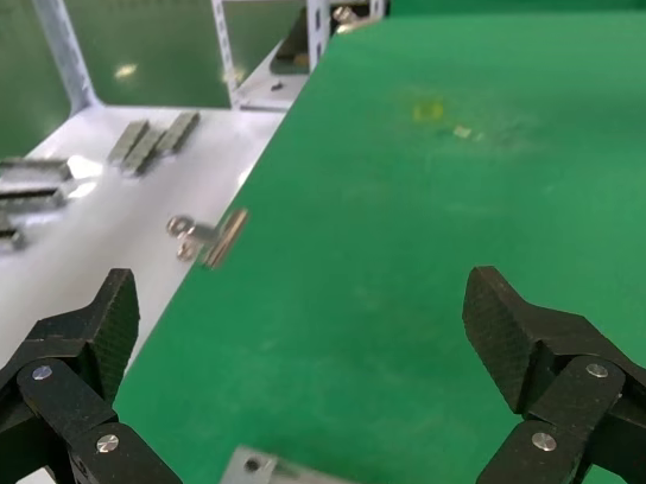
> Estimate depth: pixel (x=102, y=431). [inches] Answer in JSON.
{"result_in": 3.4}
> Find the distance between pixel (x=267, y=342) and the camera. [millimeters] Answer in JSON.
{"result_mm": 365}
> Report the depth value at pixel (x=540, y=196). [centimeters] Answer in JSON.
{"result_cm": 47.5}
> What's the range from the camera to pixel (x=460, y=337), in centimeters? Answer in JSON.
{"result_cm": 36.5}
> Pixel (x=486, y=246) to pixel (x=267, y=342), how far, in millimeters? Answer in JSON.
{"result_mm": 193}
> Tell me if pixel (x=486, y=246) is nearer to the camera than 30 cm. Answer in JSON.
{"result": false}
